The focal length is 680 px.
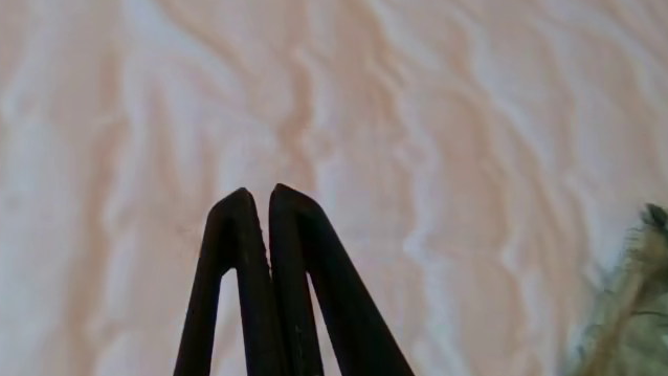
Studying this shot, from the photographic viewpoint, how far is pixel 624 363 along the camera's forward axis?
0.446 metres

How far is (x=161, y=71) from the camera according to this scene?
0.440m

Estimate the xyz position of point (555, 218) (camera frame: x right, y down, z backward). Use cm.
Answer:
(14.3, 2.1, -48.7)

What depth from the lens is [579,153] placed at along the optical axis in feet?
1.705

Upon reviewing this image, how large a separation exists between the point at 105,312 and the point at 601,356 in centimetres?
29.8

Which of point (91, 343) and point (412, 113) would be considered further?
point (412, 113)

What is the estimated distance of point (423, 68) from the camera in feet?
1.694

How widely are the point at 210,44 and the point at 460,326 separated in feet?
0.800

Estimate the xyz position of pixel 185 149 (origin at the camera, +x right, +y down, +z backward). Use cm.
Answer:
(-9.4, -2.5, -42.1)

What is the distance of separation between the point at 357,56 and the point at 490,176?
0.124m

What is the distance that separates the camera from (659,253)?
1.577 ft

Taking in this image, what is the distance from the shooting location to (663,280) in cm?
47.4

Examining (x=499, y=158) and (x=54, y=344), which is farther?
(x=499, y=158)

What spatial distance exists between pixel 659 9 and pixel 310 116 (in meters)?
0.323

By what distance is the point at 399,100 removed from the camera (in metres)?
0.495

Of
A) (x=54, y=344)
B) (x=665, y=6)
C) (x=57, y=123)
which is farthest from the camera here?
(x=665, y=6)

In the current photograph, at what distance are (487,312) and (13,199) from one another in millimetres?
293

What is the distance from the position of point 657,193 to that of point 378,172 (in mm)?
203

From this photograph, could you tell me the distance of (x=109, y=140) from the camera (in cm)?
40.5

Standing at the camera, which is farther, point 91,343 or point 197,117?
point 197,117

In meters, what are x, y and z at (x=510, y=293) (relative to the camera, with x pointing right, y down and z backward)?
(0.107, 0.067, -0.447)

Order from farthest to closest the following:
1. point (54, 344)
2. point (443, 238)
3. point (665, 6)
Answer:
point (665, 6)
point (443, 238)
point (54, 344)

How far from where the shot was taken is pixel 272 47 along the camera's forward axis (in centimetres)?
47.9
